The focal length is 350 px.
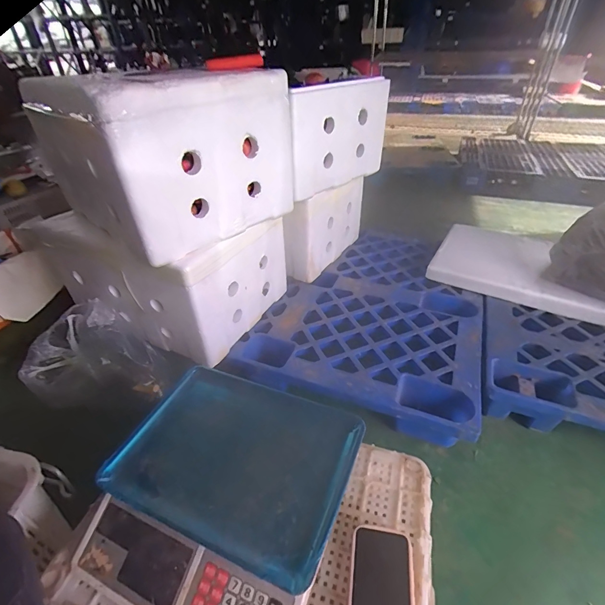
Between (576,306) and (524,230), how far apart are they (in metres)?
1.082

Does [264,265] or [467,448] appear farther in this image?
[264,265]

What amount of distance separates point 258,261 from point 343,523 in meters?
0.731

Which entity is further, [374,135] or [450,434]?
[374,135]

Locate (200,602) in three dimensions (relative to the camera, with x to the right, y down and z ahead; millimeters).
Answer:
(-124, 365, 421)

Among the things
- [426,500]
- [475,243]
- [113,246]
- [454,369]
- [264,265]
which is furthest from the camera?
[475,243]

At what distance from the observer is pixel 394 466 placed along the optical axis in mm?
593

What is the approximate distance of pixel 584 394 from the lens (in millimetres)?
917

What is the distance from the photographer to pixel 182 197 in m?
0.772

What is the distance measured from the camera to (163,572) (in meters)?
0.446

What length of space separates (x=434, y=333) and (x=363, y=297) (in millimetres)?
279

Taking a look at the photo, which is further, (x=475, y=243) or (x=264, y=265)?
(x=475, y=243)

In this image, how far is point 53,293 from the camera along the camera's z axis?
133.7cm

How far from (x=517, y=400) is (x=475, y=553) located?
1.270 ft

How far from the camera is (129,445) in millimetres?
530

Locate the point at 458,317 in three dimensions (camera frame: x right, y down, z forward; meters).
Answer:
(0.522, 0.049, 1.165)

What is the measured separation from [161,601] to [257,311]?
767 millimetres

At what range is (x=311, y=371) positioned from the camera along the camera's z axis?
3.249ft

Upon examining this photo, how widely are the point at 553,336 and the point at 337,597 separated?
1.020 metres

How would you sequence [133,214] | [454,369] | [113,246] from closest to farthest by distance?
[133,214] → [113,246] → [454,369]

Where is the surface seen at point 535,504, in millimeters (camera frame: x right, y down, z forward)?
(551, 478, 819)

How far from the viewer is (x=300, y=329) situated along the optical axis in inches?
45.00

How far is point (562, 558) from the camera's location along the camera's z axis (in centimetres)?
73.1
